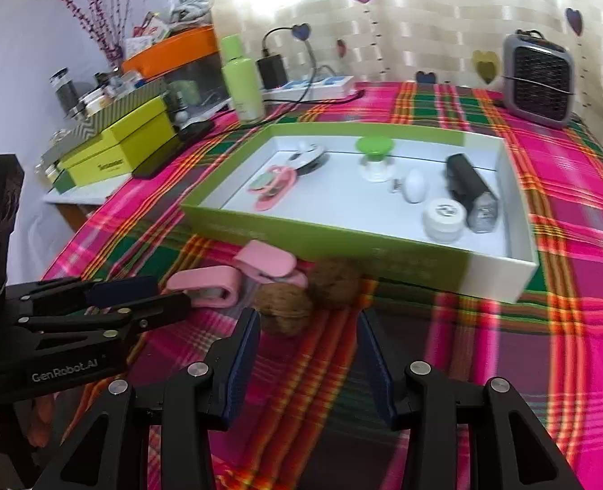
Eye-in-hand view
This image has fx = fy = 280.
Compute the depth difference, the spot at 305,156 minus the spot at 341,247.
1. 31 centimetres 2. 9 centimetres 3. 5 centimetres 4. 16 centimetres
2
Along the viewing direction, how far away is the spot at 490,221?
1. 9 centimetres 2. 26 centimetres 3. 15 centimetres
3
distance from camera to the spot at 285,99?
1. 45 centimetres 2. 94 centimetres
1
Need to know how much deeper the spot at 432,272 is than the spot at 364,452.
1. 4 centimetres 2. 8 centimetres
1
